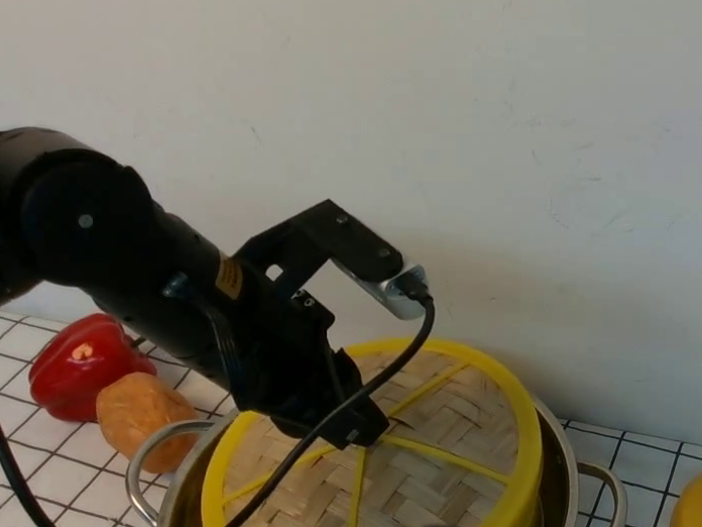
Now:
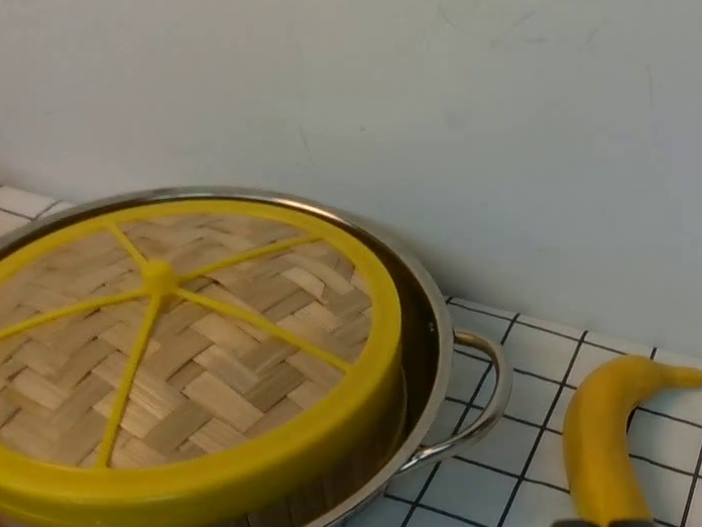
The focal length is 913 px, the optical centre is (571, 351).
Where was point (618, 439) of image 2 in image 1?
out of view
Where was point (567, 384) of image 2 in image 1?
[669, 492]
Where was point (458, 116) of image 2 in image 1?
[569, 291]
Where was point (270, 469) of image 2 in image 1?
out of view
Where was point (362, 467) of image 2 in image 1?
out of view
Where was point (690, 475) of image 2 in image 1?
out of view
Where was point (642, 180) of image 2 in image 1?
out of view
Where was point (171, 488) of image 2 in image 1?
out of view
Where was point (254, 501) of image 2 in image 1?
out of view
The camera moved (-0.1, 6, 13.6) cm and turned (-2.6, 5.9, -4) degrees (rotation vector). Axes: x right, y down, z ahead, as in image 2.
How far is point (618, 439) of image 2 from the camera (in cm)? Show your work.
Match in image 1: out of view, so can't triangulate
Depth by eye: about 51.6 cm
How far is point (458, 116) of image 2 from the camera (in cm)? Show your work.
Match in image 1: (569, 291)
Lens distortion: small
Without the rotation = (569, 291) rotated by (2.6, -5.9, 4) degrees = (480, 246)
Parallax in y = 246 - 116 = 130 px
Pixels from centre = 246 - 351 = -105 px
Depth = (focal length * move down - pixels from centre * move ahead) / parallax = (913 * 6 - (-105) * 13.6) / 130 = (5478 - (-1428)) / 130 = 6906 / 130 = 53.1 cm
